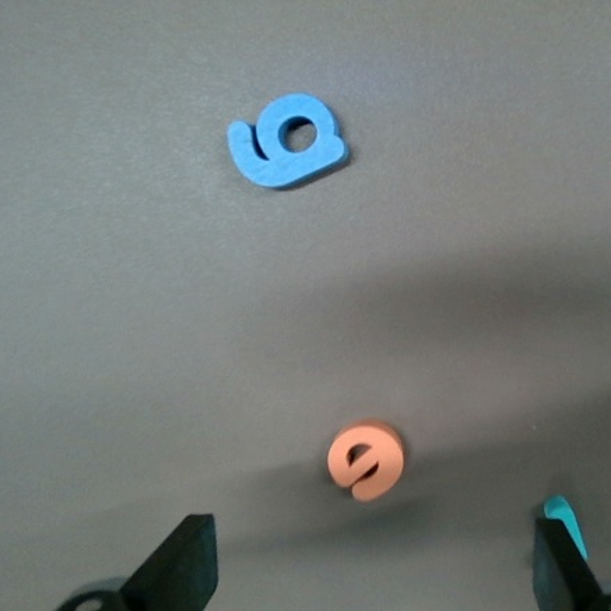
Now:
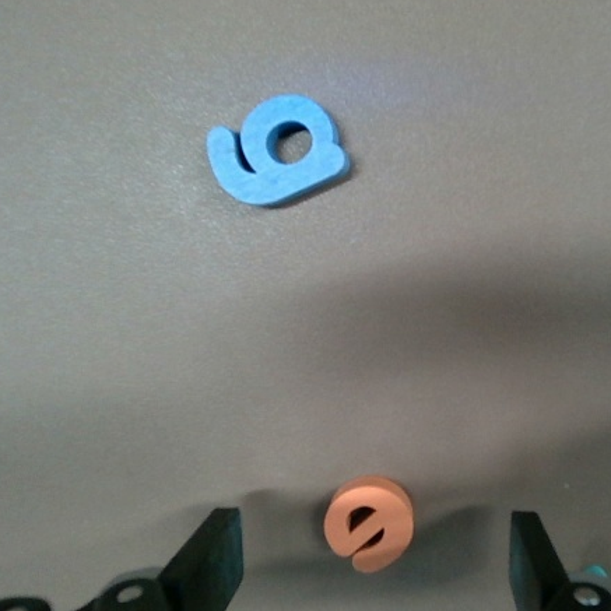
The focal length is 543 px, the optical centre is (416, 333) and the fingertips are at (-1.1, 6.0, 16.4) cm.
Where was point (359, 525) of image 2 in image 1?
[357, 459]
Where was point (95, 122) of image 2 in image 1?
[131, 116]
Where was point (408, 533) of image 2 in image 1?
[399, 467]
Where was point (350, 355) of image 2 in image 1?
[351, 320]
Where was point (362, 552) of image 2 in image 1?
[360, 483]
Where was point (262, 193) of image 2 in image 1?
[274, 177]
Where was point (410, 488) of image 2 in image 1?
[404, 432]
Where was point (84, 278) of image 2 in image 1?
[122, 250]
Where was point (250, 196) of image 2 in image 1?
[264, 179]
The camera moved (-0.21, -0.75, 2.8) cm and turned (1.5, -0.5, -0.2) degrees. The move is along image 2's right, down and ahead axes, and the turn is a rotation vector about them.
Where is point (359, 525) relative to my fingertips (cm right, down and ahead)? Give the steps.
Same point in image 1: (357, 459)
Lens distortion: small
Without the rotation = (357, 459) rotated by (-1.5, 0.5, 0.2) degrees = (361, 474)
Parallax in y = 474 - 525 = -51 px
Pixels from centre = 474 - 333 = 141 px
Depth = (focal length × move down - pixels from centre × move ahead) / parallax = (543 × (-0.75) - 141 × 2.8) / (-51) = (-407.25 - 394.8) / (-51) = -802.05 / (-51) = 15.7 cm
Right of the camera = (x - centre x) × depth / focal length = (359 - 416) × 15.7 / 543 = -1.6 cm
Down from the camera = (y - centre y) × depth / focal length = (525 - 333) × 15.7 / 543 = 5.6 cm
Offset = (right, down, depth) - fingertips = (-1.6, 5.6, 15.7) - (-1.1, 6.0, 16.4) = (-0.5, -0.4, -0.7) cm
Between the fingers? yes
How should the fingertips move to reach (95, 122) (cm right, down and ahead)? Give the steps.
Same point in image 1: (131, 116)
Lens distortion: small
Without the rotation = (131, 116) rotated by (-1.5, 0.5, 0.2) degrees = (141, 132)
Parallax in x = 141 - 95 = 46 px
Pixels from centre = 141 - 416 = -275 px
Depth = (focal length × move right - pixels from centre × move ahead) / parallax = (543 × (-0.21) - (-275) × 2.8) / 46 = (-114.03 - (-770)) / 46 = 655.97 / 46 = 14.3 cm
Right of the camera = (x - centre x) × depth / focal length = (95 - 416) × 14.3 / 543 = -8.5 cm
Down from the camera = (y - centre y) × depth / focal length = (122 - 333) × 14.3 / 543 = -5.6 cm
Offset = (right, down, depth) - fingertips = (-8.5, -5.6, 14.3) - (-1.1, 6.0, 16.4) = (-7.4, -11.6, -2.1) cm
Between the fingers? no
